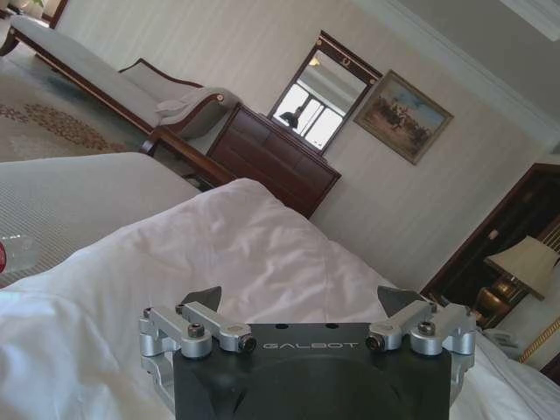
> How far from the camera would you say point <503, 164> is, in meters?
It's roughly 3.50 m from the lens.
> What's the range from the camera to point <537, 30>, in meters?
It's 2.41 m away.
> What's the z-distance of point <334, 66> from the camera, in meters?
3.40 m, roughly.
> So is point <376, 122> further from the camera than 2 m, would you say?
yep
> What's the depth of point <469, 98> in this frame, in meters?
Depth: 3.40 m.
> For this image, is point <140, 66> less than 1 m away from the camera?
nope
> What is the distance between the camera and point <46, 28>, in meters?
About 3.04 m from the camera.
